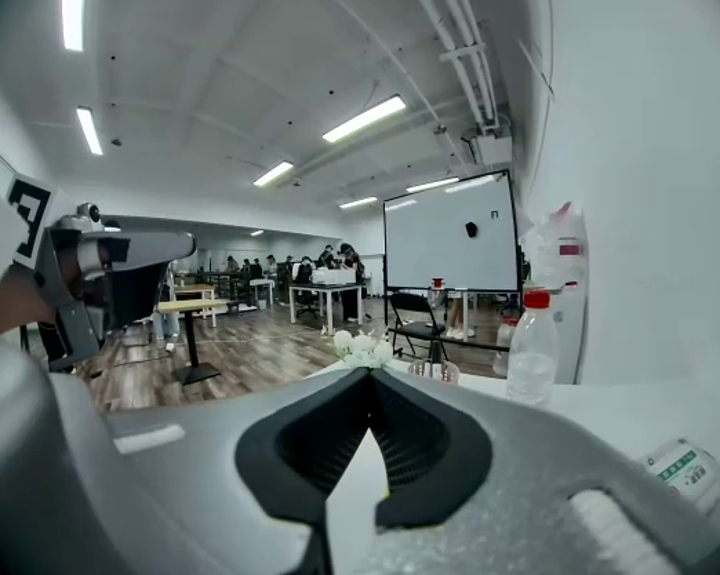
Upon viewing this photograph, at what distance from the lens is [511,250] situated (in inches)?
48.45

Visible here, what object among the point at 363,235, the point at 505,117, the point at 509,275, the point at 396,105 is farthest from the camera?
the point at 363,235

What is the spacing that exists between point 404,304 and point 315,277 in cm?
205.3

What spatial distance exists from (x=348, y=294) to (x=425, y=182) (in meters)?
3.263

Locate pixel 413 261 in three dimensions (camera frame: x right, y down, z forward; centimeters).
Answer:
(48.1, -23.5, 182.9)

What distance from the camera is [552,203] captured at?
4.516 feet

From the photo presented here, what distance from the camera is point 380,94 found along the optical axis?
225.7 cm

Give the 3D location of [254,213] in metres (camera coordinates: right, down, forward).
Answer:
(-2.661, -1.817, 4.696)

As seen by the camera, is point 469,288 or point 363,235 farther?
point 363,235

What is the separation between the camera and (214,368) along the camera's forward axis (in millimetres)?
1847

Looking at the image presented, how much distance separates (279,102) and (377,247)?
13.576ft

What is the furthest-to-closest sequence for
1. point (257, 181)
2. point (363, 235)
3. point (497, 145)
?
point (363, 235), point (257, 181), point (497, 145)

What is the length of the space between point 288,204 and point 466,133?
458.5cm

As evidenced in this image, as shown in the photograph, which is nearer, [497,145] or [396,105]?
[396,105]

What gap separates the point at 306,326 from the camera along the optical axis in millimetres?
3844

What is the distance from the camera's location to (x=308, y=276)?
13.557ft

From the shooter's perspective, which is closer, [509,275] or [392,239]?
[509,275]

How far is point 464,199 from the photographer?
1.417 meters

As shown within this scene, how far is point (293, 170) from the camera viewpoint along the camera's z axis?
4409 millimetres

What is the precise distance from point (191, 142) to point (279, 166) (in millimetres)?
2145

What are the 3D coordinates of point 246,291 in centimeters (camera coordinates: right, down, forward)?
(-306.7, 15.2, 525.9)

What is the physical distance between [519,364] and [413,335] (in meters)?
1.822

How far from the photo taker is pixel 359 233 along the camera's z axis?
6312 mm
